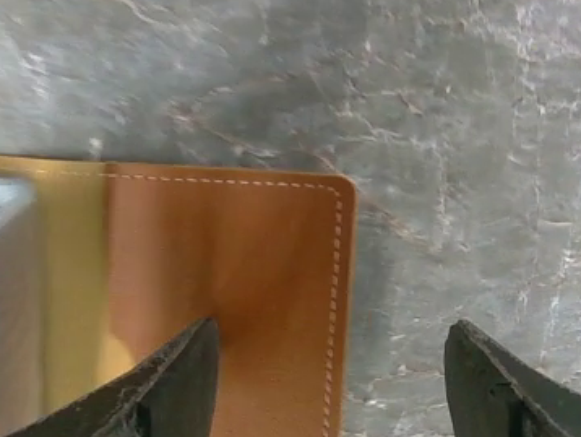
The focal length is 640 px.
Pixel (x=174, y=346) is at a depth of 12.6 centimetres.
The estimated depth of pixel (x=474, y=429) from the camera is 11.6 centimetres.
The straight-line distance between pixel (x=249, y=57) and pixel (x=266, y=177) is 3.0 centimetres.
